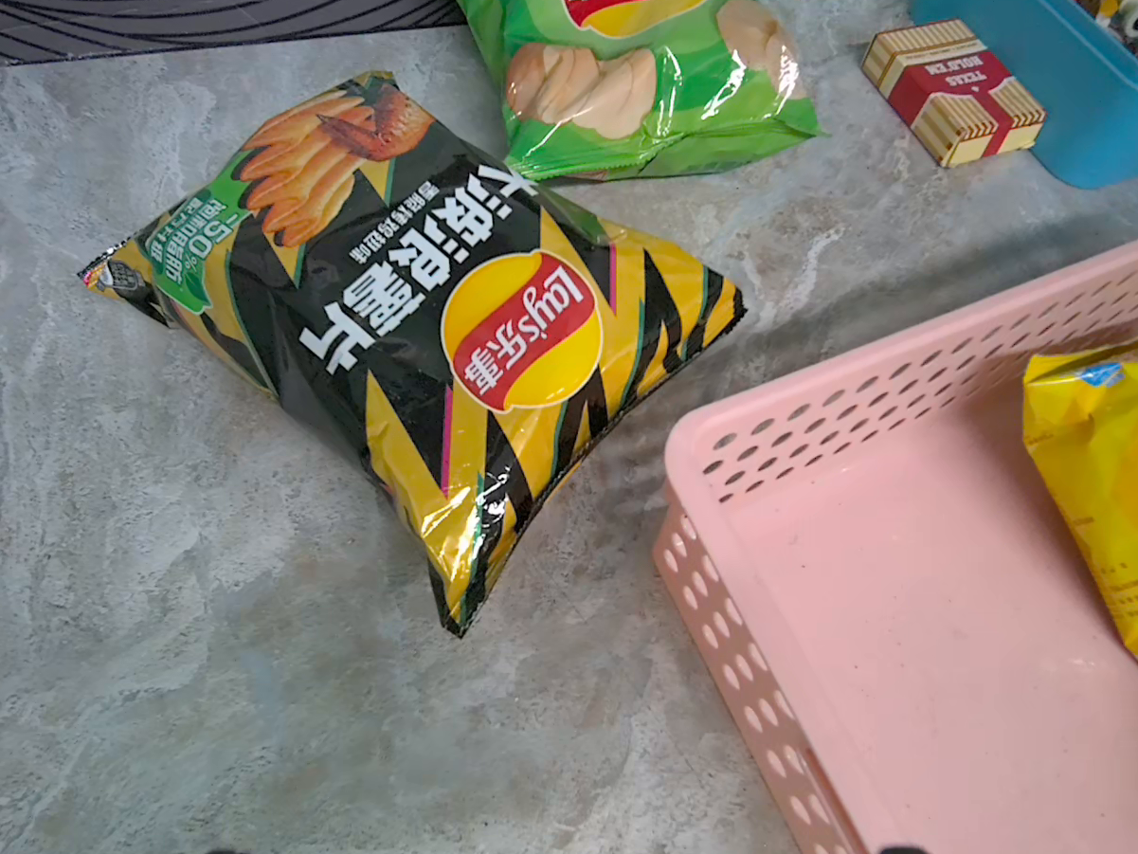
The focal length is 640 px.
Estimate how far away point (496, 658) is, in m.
0.243
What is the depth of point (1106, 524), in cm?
24.6
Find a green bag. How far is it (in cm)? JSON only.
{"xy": [641, 61], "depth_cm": 29.0}
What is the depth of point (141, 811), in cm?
21.3
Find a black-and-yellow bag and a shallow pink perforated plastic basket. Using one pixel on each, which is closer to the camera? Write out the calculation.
Black-and-yellow bag: at (457, 321), depth: about 22.2 cm
Shallow pink perforated plastic basket: at (949, 716), depth: about 24.6 cm
Compare the depths: 22.2 < 24.6
Closer: black-and-yellow bag
